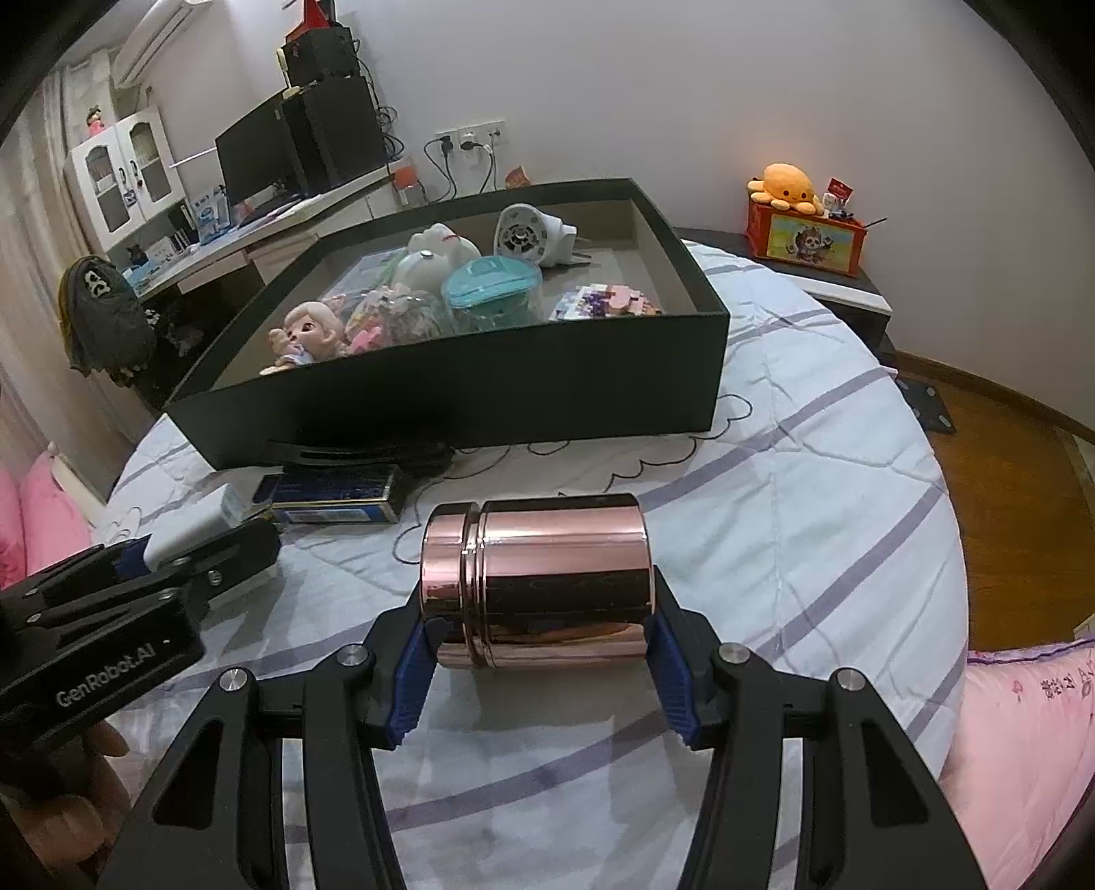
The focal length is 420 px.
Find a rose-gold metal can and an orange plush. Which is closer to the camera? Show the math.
Rose-gold metal can: at (549, 582), depth ≈ 9.1 cm
Orange plush: at (785, 187), depth ≈ 75.8 cm
Comparison: 9.1 < 75.8
Answer: rose-gold metal can
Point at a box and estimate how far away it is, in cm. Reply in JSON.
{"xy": [815, 242], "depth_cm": 82.9}
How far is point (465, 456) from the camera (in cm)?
17.8
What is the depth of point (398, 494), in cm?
16.5
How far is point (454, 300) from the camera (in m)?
0.199
